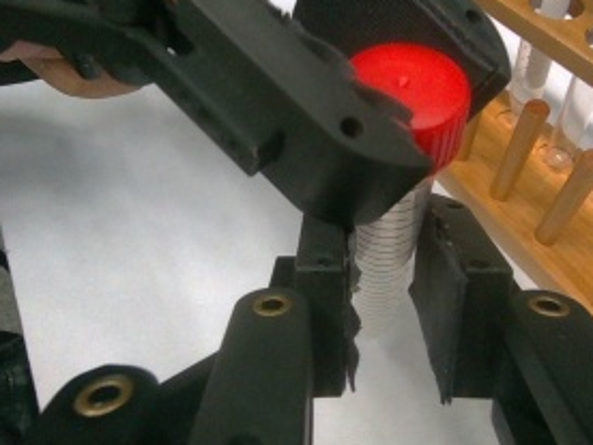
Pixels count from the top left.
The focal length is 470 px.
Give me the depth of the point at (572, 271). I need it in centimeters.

19.4

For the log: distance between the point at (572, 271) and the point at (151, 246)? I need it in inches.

7.8

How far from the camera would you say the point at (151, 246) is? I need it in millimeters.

242

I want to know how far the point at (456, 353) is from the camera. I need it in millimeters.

76

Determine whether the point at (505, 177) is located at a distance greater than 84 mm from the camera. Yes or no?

Yes.

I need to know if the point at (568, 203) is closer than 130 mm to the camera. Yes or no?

No.

